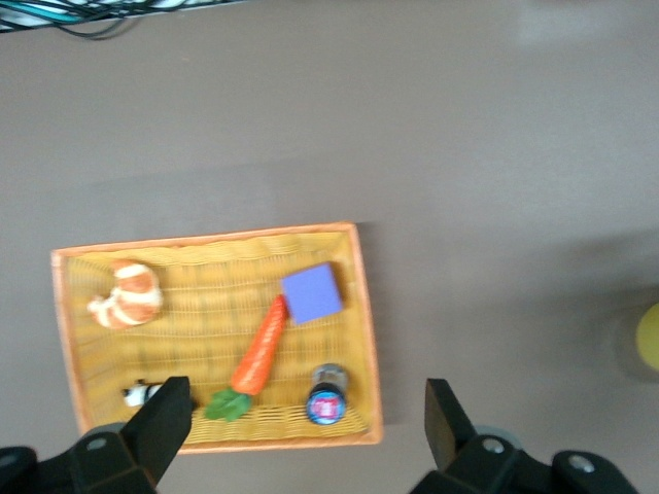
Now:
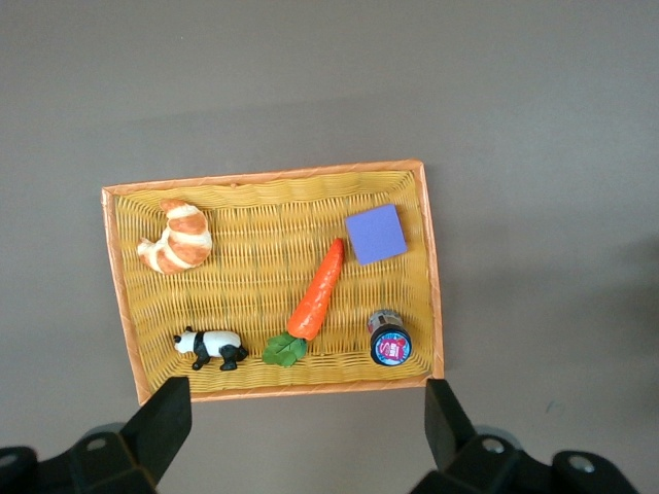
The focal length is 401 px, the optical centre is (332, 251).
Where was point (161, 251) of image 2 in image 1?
[110, 309]
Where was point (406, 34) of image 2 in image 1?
[344, 99]
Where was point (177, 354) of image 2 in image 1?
[127, 407]
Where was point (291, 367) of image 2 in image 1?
[237, 421]
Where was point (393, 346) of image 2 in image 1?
[328, 405]
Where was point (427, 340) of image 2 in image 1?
[366, 396]
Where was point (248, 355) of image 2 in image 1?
[198, 407]
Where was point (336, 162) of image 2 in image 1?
[280, 220]
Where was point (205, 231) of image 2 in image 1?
[152, 289]
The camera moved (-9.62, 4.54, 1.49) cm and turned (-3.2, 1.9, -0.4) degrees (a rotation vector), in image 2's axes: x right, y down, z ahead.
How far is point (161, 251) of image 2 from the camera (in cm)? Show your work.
In image 1: (110, 309)
Lens distortion: small
With the camera's turn undone = (110, 309) rotated by (3.2, -1.9, 0.4) degrees = (93, 286)
Shift in x = 93 - 161 = -68 px
Pixels from centre = 93 - 332 = -239 px
Depth = (focal length * move right - pixels from centre * move ahead) / shift = (401 * (-9.62) - (-239) * 1.49) / (-68) = (-3857.62 - (-356.11)) / (-68) = -3501.51 / (-68) = 51.5 cm
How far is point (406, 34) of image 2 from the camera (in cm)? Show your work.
In image 1: (344, 99)
Lens distortion: small
With the camera's turn undone = (344, 99) rotated by (3.2, -1.9, 0.4) degrees = (332, 73)
Shift in x = 332 - 406 = -74 px
Pixels from centre = 332 - 332 = 0 px
Depth = (focal length * move right - pixels from centre * move ahead) / shift = (401 * (-9.62) - 0 * 1.49) / (-74) = (-3857.62 - 0) / (-74) = -3857.62 / (-74) = 52.1 cm
